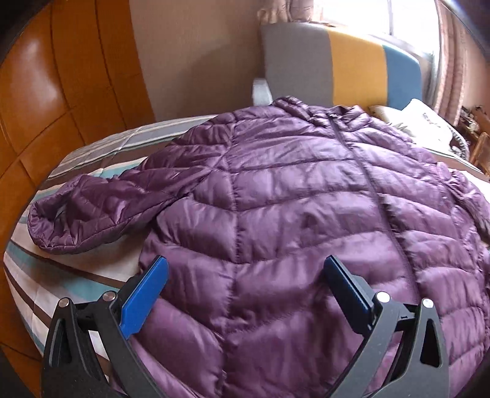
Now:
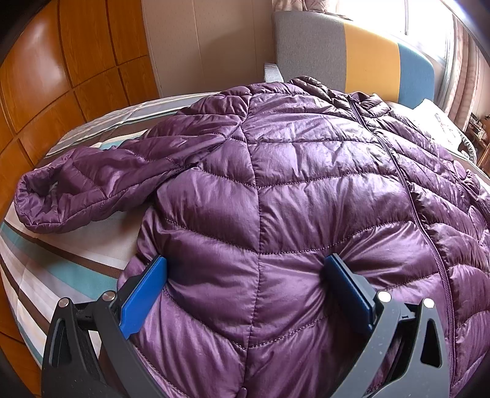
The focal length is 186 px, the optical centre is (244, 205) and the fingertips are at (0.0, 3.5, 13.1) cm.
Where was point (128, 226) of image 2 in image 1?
[134, 247]
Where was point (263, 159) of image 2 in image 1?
[242, 187]
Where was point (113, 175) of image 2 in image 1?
[119, 205]
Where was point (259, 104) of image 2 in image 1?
[241, 133]
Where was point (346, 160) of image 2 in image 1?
[316, 181]
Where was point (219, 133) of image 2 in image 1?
[206, 165]
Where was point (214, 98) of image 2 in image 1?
[201, 128]
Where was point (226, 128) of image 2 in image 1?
[212, 159]
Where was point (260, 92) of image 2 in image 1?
[243, 119]
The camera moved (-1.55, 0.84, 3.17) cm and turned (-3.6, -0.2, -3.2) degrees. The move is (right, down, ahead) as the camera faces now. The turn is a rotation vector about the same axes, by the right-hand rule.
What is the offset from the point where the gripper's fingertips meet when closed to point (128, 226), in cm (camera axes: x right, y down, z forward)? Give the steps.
Match in image 1: (134, 247)
Lens distortion: too large to triangulate
Depth by eye ≈ 14.3 cm
Right of the camera ≈ -10.4 cm
Down from the camera ≈ 1.9 cm
From the fingertips = (right, down, depth) - fingertips = (-10.4, 1.9, 14.3) - (0.0, 3.5, 13.1) = (-10.4, -1.6, 1.2) cm
Would closing now pinch that exact spot? no
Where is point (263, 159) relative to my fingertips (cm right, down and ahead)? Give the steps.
Match in image 1: (242, 187)
Lens distortion: small
Corrected for the turn = (242, 187) rotated by (3.6, 0.2, 3.2) degrees = (244, 175)
Parallax in x = 244 - 263 = -19 px
Pixels from centre = 244 - 244 = 0 px
Depth = (focal length · move right - pixels from centre · move ahead) / parallax = (186 · (-1.55) - 0 · 3.17) / (-19) = (-288.3 - 0) / (-19) = -288.3 / (-19) = 15.2 cm
Right of the camera = (x - centre x) · depth / focal length = (263 - 244) · 15.2 / 186 = 1.6 cm
Down from the camera = (y - centre y) · depth / focal length = (159 - 205) · 15.2 / 186 = -3.8 cm
From the fingertips = (right, down, depth) - fingertips = (1.6, -3.8, 15.2) - (0.0, 3.5, 13.1) = (1.6, -7.3, 2.1) cm
Would closing now pinch that exact spot? no
